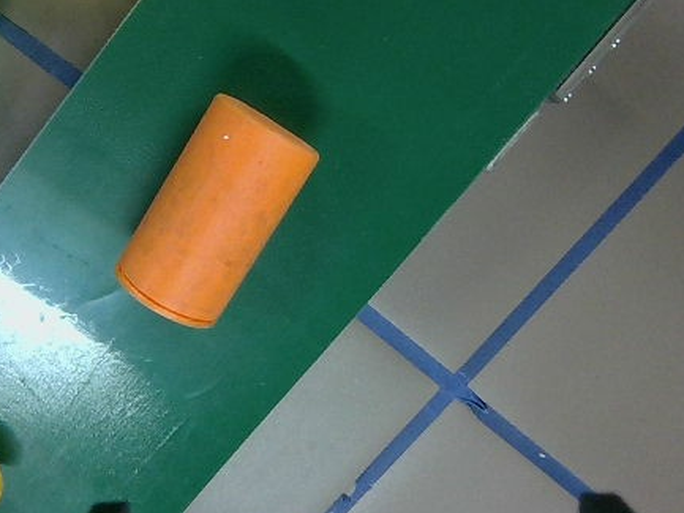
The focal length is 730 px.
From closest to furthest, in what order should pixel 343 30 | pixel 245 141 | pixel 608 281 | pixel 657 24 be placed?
pixel 245 141, pixel 343 30, pixel 657 24, pixel 608 281

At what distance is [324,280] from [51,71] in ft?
0.550

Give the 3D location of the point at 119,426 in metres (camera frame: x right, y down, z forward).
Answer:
(-0.099, 0.076, 0.321)

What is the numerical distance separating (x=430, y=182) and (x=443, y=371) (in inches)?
5.45

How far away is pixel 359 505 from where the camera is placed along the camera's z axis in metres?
0.424

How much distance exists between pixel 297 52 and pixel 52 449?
203 millimetres

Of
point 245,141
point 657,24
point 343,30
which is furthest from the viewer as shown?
point 657,24

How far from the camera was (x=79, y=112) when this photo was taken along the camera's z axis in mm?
287

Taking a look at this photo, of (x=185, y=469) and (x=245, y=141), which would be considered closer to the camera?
(x=245, y=141)

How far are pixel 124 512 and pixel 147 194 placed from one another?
0.590ft

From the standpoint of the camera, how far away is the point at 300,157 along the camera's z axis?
27.5 cm

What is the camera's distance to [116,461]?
12.79 inches

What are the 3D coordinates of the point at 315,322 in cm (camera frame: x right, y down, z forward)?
(-1.2, 2.9, 31.8)

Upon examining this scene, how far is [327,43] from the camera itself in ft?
0.952

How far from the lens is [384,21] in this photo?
0.290 m

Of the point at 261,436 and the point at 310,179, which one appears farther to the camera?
the point at 261,436

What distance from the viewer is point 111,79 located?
285mm

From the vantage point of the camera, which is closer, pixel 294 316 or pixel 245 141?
pixel 245 141

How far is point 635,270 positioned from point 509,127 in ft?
0.486

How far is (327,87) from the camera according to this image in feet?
0.966

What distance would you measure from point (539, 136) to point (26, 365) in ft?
0.884

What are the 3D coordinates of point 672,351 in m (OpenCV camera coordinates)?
(0.183, 0.053, 0.421)

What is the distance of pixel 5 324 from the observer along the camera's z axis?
30.5 centimetres
